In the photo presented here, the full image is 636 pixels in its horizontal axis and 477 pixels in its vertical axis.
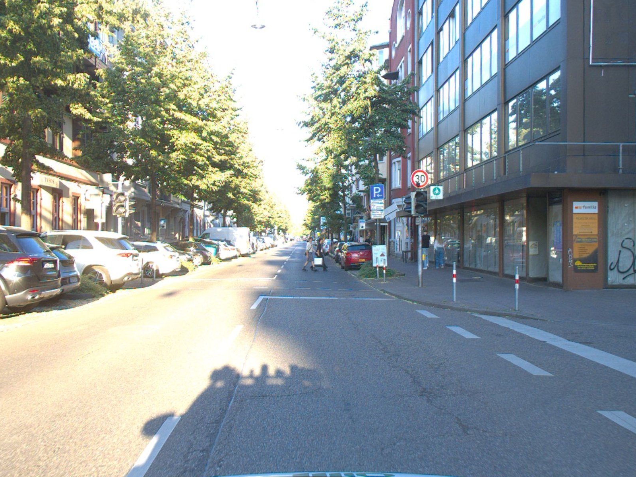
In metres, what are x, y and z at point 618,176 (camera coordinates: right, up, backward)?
(8.13, 1.60, -17.47)

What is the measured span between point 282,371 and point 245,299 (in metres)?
9.25

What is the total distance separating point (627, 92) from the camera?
18.1 meters

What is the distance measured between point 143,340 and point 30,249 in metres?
4.30

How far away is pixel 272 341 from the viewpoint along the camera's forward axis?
9575mm

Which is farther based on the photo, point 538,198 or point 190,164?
point 190,164

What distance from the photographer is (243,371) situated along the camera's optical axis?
7.33 metres

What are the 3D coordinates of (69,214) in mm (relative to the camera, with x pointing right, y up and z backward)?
(-13132, 1196, -33702)

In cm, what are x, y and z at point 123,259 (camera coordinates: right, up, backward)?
(-578, -60, -1906)

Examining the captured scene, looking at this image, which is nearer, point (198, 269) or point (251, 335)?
point (251, 335)

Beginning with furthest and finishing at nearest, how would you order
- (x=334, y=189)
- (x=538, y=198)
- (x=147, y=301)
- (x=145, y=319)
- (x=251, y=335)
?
(x=334, y=189), (x=538, y=198), (x=147, y=301), (x=145, y=319), (x=251, y=335)

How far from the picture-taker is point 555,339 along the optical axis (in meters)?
9.93

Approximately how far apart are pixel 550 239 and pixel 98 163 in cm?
2049

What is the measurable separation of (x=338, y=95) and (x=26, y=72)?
15.7m

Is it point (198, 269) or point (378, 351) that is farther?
point (198, 269)

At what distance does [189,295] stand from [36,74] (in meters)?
7.01

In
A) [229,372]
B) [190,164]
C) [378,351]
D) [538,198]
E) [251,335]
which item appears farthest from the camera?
[190,164]

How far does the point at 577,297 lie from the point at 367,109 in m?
16.7

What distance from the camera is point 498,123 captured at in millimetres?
24454

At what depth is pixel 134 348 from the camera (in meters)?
8.90

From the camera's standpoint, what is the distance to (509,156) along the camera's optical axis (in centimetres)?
2349

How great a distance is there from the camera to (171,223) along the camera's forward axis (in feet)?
196

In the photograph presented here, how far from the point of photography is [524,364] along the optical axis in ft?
25.9
